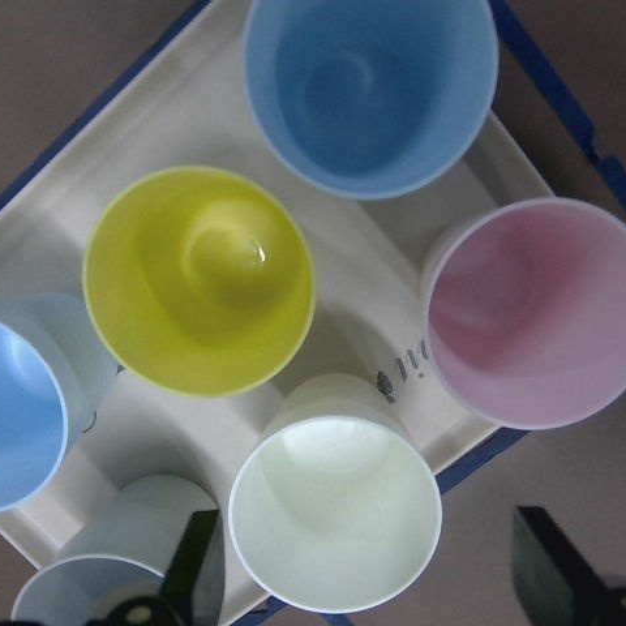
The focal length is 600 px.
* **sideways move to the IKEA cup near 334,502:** Left 5 mm
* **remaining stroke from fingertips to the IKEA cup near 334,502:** 125 mm
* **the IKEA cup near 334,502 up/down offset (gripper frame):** Down 46 mm
